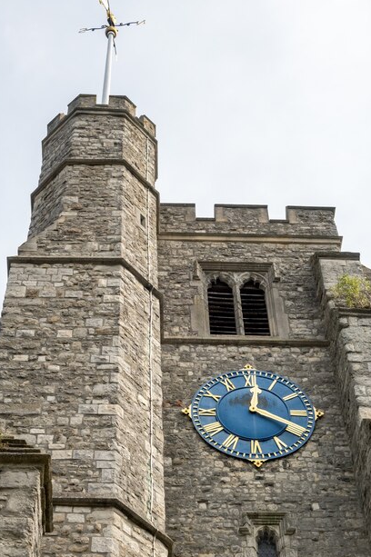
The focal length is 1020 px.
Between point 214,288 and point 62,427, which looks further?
point 214,288

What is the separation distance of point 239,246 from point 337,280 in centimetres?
233

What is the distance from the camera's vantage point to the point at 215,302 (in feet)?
56.0

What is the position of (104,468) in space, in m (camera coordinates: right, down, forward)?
(-0.86, 2.01, 10.78)

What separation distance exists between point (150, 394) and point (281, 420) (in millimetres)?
2507

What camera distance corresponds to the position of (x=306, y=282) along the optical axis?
17284mm

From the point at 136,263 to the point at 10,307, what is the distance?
2299 millimetres

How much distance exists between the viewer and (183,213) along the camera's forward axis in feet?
62.1

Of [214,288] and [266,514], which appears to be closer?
[266,514]

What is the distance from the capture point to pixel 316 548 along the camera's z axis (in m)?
12.4

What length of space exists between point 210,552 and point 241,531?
52cm

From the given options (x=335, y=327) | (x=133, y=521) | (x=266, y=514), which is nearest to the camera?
(x=133, y=521)

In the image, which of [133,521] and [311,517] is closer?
[133,521]

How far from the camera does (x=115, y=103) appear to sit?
18.4 meters

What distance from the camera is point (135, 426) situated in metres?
11.8

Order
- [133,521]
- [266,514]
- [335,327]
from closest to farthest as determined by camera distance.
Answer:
1. [133,521]
2. [266,514]
3. [335,327]

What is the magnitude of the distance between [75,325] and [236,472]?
2.91m

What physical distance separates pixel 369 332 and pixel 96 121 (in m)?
6.27

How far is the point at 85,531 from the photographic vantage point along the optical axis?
999 cm

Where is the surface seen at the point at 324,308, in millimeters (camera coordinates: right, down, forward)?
(2221, 480, 16301)

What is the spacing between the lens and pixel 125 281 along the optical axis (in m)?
13.9

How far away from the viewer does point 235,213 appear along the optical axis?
19.1 metres

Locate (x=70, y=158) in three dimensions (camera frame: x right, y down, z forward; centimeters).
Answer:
(-188, -197, 1667)
